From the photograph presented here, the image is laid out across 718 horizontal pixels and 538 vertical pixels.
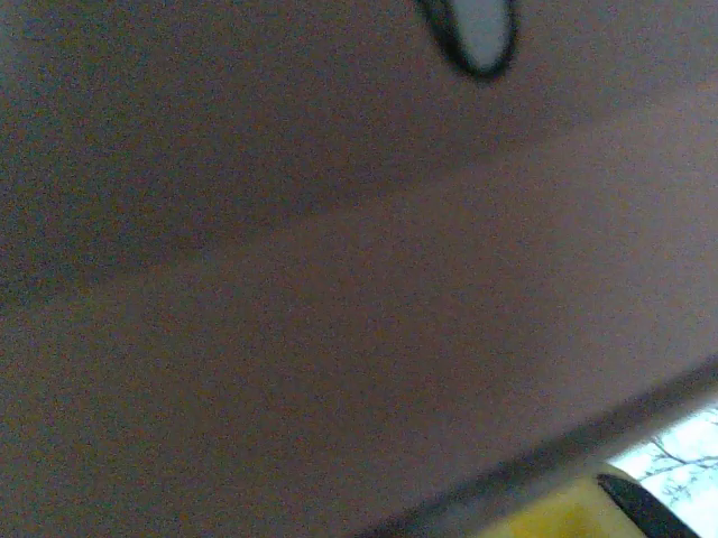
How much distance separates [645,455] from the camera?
0.438ft

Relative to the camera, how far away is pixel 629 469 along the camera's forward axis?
13.2 cm

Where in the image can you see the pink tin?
(337, 280)
